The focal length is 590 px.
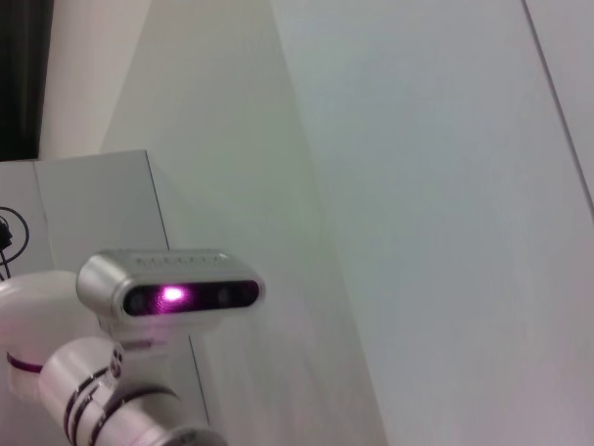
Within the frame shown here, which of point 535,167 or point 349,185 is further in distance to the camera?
point 349,185

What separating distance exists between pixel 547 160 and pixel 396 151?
0.563 feet

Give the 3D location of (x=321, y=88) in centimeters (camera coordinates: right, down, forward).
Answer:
(2.9, -15.7, 69.2)

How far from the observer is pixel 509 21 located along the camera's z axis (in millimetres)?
456

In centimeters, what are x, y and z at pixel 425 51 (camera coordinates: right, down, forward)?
(11.6, -15.5, 53.6)

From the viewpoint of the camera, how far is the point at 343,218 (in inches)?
26.95

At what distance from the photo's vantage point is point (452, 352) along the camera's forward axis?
55.6cm

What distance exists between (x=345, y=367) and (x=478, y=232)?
289mm

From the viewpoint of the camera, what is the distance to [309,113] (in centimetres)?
72.2

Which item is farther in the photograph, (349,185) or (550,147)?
(349,185)

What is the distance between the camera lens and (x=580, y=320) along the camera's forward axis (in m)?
0.44

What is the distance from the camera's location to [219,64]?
941 mm

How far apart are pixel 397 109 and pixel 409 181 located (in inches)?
2.82

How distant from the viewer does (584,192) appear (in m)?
0.42

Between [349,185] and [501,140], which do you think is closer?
[501,140]

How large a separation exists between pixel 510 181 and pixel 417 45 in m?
0.16

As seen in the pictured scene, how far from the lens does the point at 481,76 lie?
485mm

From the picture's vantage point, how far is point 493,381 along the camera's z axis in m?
0.52

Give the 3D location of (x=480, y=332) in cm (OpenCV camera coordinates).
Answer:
(16.2, 9.6, 52.2)

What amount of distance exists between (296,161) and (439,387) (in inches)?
13.35

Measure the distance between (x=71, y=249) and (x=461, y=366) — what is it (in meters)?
0.87
